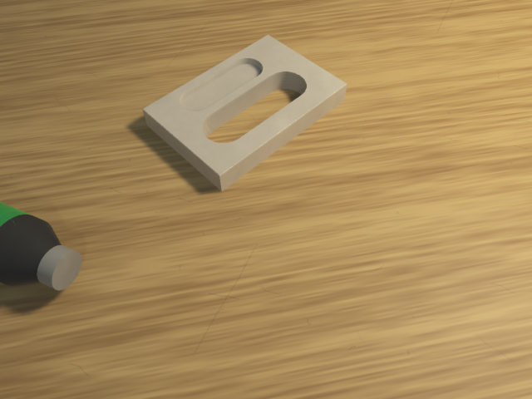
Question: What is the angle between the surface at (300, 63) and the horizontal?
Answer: About 0°.

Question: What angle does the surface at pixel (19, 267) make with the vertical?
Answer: About 35°.

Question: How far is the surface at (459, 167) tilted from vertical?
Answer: About 90°.

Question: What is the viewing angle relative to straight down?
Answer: About 35°.

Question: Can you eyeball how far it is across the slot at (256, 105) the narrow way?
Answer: About 4.1 cm.

